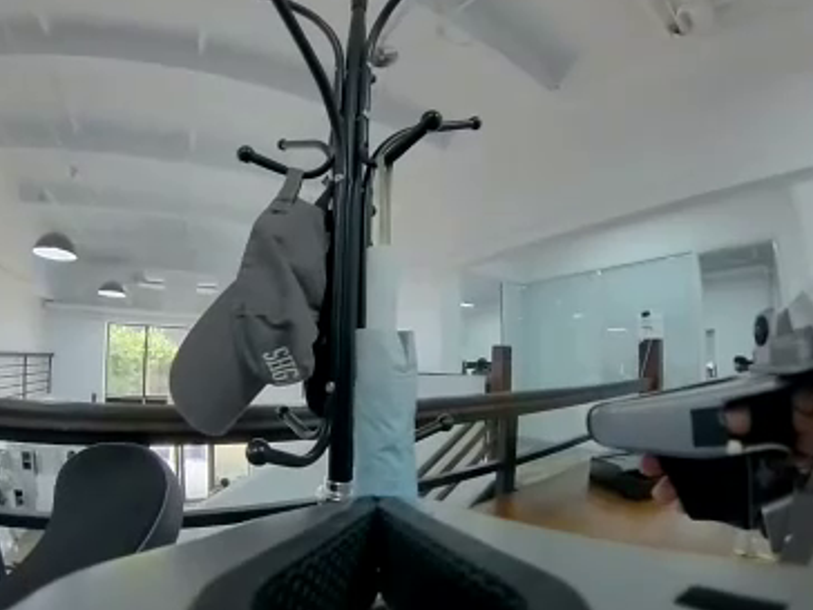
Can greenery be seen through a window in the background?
Yes, there is greenery outside the window.
So how long's the grey cap at 253,340 in cm?
The object referred to as the grey cap at 253,340 is roughly 25.3 centimeters long.
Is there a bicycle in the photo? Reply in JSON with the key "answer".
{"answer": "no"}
In terms of distance to the camera, which is greater: the black coat stand at 356,199 or the object at 380,412?
Comparing the object at 380,412 and the black coat stand at 356,199, the more distant object is the black coat stand.
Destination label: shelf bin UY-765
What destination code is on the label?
The destination code is UY-765.
To pick up the grey cap at 253,340, how wide is it across in cm?
From the image, the width of the grey cap at 253,340 is estimated at 10.1 centimeters.
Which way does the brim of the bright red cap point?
The cap is grey; its brim points down.
